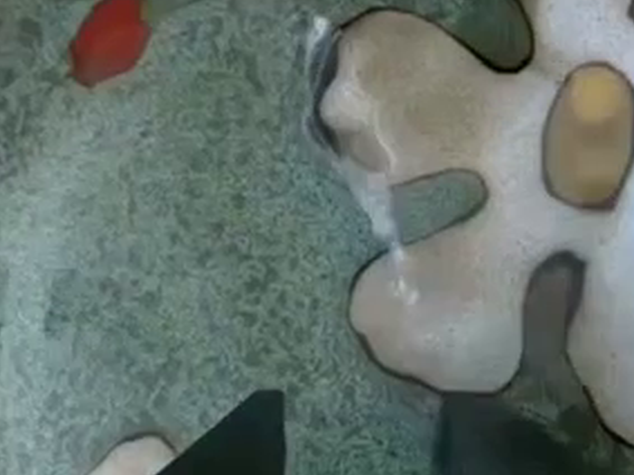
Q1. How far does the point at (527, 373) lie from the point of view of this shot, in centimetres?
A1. roughly 10.3 centimetres

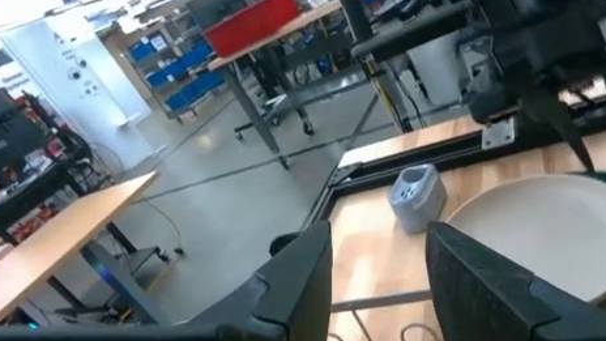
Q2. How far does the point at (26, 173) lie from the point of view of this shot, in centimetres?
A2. roughly 260.4 centimetres

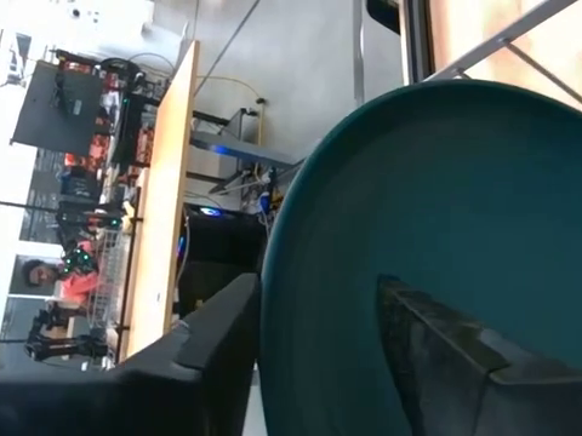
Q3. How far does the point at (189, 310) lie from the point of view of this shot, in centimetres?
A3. roughly 201.9 centimetres

